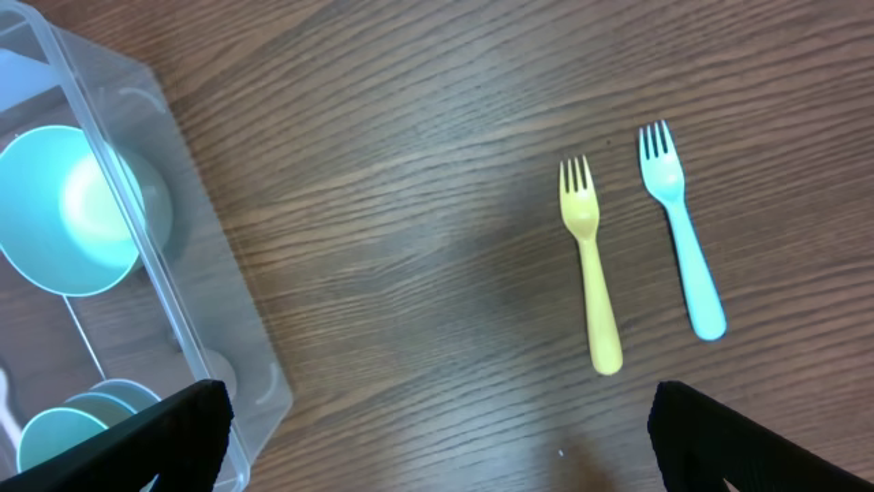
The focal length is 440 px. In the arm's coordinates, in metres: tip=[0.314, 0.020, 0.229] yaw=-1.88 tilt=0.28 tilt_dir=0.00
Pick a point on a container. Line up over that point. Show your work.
Container: at (178, 313)
Spot straight below the gripper: (463, 240)
Gap right in the picture ≈ -0.163 m
Gap up in the picture ≈ -0.032 m
Picture right, in the arm's axes = (cos(yaw), sin(yaw)) = (cos(-1.88), sin(-1.88)) = (-0.304, -0.953)
Picture up, in the arm's axes = (-sin(yaw), cos(yaw)) = (0.953, -0.304)
Move = gap right × picture right + gap up × picture up = -0.163 × (-0.304, -0.953) + (-0.032) × (0.953, -0.304) = (0.019, 0.165) m
New position = tip + move = (0.314, 0.020) + (0.019, 0.165) = (0.333, 0.185) m
Distance to move = √(0.019² + 0.165²) = 0.166 m
Lined up to begin with (within 0.02 m)? 0.166 ≥ 0.02, so no
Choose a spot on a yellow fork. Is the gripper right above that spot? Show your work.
Yellow fork: at (581, 216)
Spot straight below the gripper: (463, 240)
Gap right in the picture ≈ 0.082 m
Gap up in the picture ≈ 0.021 m
Picture right, in the arm's axes = (cos(yaw), sin(yaw)) = (cos(-1.88), sin(-1.88)) = (-0.304, -0.953)
Picture up, in the arm's axes = (-sin(yaw), cos(yaw)) = (0.953, -0.304)
Move = gap right × picture right + gap up × picture up = 0.082 × (-0.304, -0.953) + 0.021 × (0.953, -0.304) = (-0.005, -0.085) m
New position = tip + move = (0.314, 0.020) + (-0.005, -0.085) = (0.309, -0.065) m
Distance to move = √((-0.005)² + (-0.085)²) = 0.085 m
Lined up (within 0.02 m)? 0.085 ≥ 0.02, so no
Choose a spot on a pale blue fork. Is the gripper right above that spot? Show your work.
Pale blue fork: at (660, 161)
Spot straight below the gripper: (463, 240)
Gap right in the picture ≈ 0.131 m
Gap up in the picture ≈ 0.059 m
Picture right, in the arm's axes = (cos(yaw), sin(yaw)) = (cos(-1.88), sin(-1.88)) = (-0.304, -0.953)
Picture up, in the arm's axes = (-sin(yaw), cos(yaw)) = (0.953, -0.304)
Move = gap right × picture right + gap up × picture up = 0.131 × (-0.304, -0.953) + 0.059 × (0.953, -0.304) = (0.016, -0.143) m
New position = tip + move = (0.314, 0.020) + (0.016, -0.143) = (0.330, -0.123) m
Distance to move = √(0.016² + (-0.143)²) = 0.144 m
Lined up (within 0.02 m)? 0.144 ≥ 0.02, so no
